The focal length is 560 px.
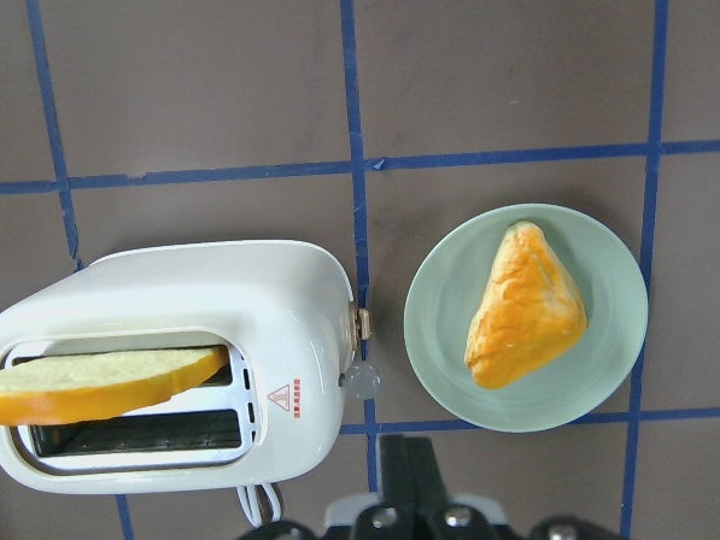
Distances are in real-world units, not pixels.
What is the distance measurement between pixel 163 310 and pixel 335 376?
0.108 m

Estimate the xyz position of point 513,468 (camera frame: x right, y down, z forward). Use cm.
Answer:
(14.4, 18.6, 52.3)

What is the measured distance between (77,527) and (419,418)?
35.7 cm

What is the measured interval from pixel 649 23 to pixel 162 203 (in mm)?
412

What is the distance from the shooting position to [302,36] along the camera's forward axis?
431 millimetres

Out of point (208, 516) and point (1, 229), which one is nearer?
point (1, 229)

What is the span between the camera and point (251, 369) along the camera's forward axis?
1.075 ft

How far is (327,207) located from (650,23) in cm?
28.8

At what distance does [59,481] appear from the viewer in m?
0.347

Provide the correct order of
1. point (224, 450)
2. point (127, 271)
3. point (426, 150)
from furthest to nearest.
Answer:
point (426, 150) > point (127, 271) > point (224, 450)

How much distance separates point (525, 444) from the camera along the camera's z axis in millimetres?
516

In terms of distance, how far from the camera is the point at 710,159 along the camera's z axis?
0.445 metres

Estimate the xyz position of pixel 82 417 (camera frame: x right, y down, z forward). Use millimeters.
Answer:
(-128, 68, 258)

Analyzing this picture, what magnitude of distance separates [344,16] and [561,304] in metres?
0.279

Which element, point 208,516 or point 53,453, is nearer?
point 53,453

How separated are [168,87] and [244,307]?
0.735 ft

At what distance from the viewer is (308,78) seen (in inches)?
17.29

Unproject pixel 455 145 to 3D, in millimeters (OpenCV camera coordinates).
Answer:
(77, -101, 449)

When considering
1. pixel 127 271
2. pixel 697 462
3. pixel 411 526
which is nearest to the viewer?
pixel 411 526

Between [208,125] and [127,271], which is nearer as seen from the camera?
[127,271]

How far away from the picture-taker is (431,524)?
0.111m

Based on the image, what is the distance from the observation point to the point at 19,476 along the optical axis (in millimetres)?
348

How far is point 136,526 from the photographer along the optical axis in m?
0.552
